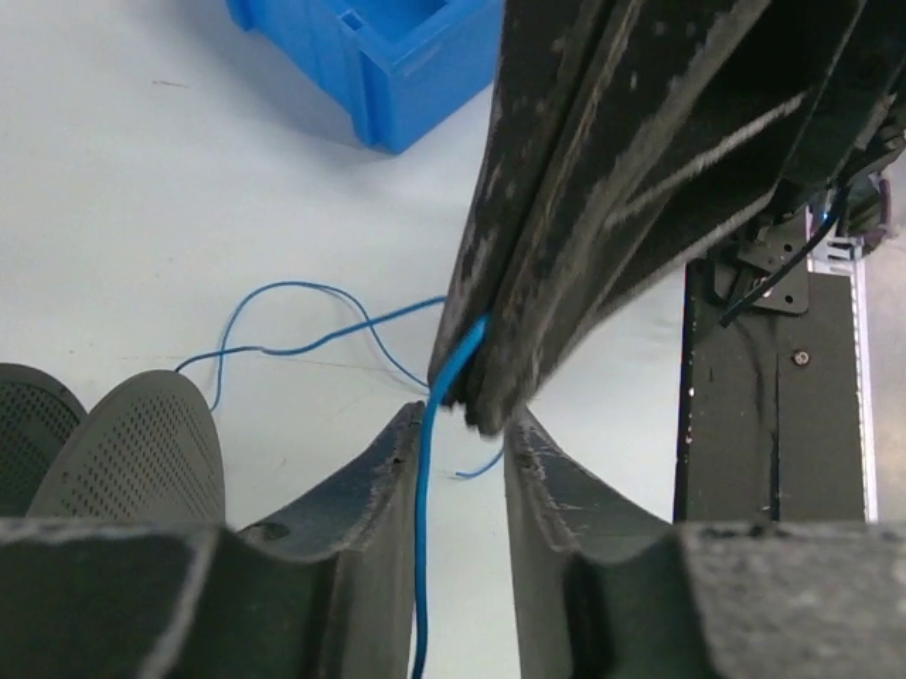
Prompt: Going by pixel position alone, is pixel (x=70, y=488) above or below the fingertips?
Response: below

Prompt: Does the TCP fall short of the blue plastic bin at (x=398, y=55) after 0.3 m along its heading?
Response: no

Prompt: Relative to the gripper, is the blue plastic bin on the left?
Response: yes

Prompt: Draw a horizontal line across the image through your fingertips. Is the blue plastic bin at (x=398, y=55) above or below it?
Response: above

